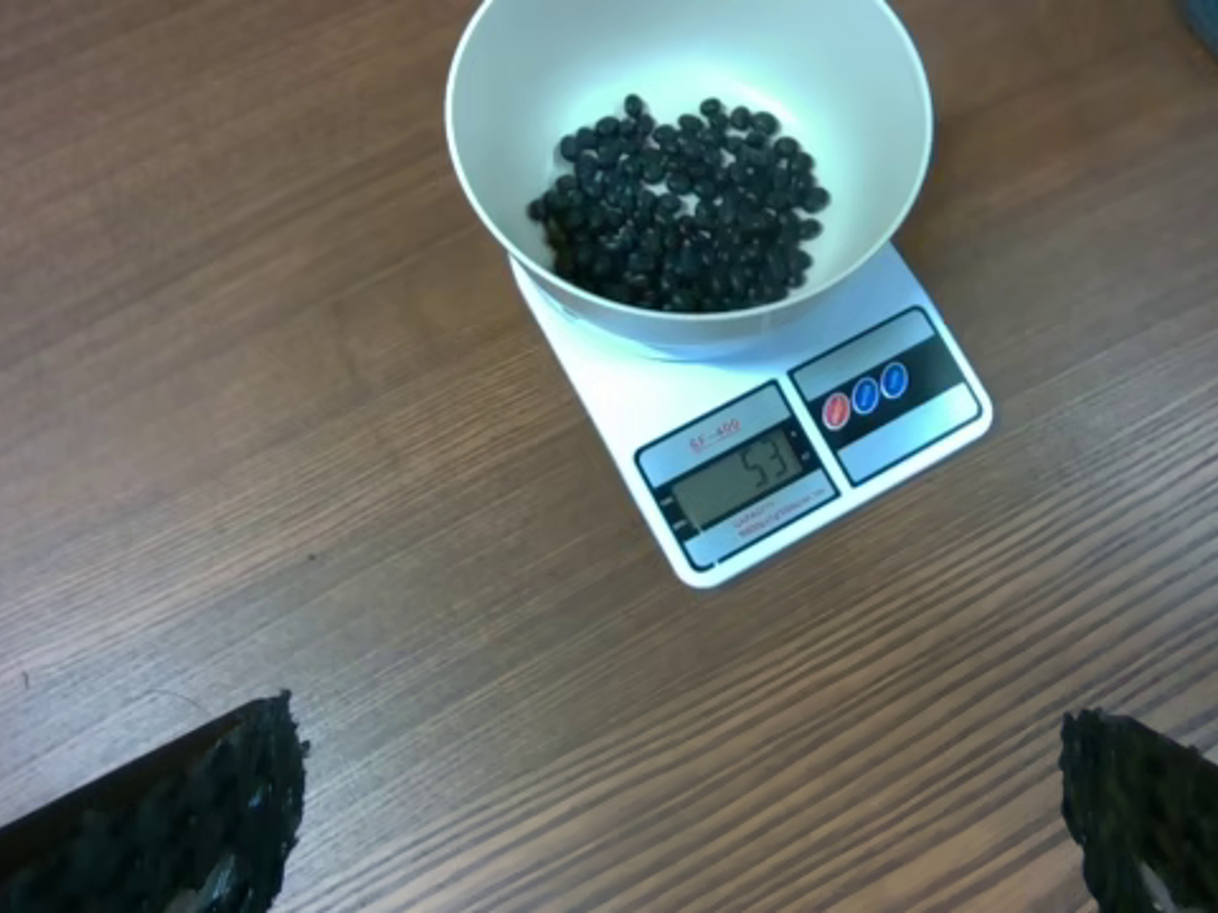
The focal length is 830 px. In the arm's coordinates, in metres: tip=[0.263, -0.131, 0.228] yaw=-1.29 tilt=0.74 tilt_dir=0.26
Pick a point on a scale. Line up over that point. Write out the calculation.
Scale: pixel (770, 434)
Where the gripper would land: (686, 717)
Offset right in the picture ≈ 0.032 m
Offset up in the picture ≈ 0.110 m
Picture right, in the arm's axes = (cos(yaw), sin(yaw)) = (cos(-1.29), sin(-1.29)) = (0.277, -0.961)
Picture up, in the arm's axes = (-sin(yaw), cos(yaw)) = (0.961, 0.277)
Move = offset right × picture right + offset up × picture up = 0.032 × (0.277, -0.961) + 0.110 × (0.961, 0.277) = (0.115, 0.000) m
Target = tip + move = (0.263, -0.131) + (0.115, 0.000) = (0.378, -0.131) m
Length of the move = √(0.115² + 0.000²) = 0.115 m
Lined up already (within 0.02 m)? 0.115 ≥ 0.02, so no
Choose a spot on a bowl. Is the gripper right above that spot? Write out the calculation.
Bowl: pixel (810, 62)
Where the gripper would land: (686, 717)
Offset right in the picture ≈ 0.045 m
Offset up in the picture ≈ 0.254 m
Picture right, in the arm's axes = (cos(yaw), sin(yaw)) = (cos(-1.29), sin(-1.29)) = (0.277, -0.961)
Picture up, in the arm's axes = (-sin(yaw), cos(yaw)) = (0.961, 0.277)
Move = offset right × picture right + offset up × picture up = 0.045 × (0.277, -0.961) + 0.254 × (0.961, 0.277) = (0.257, 0.027) m
Target = tip + move = (0.263, -0.131) + (0.257, 0.027) = (0.520, -0.104) m
Length of the move = √(0.257² + 0.027²) = 0.258 m
Lined up (within 0.02 m)? 0.258 ≥ 0.02, so no
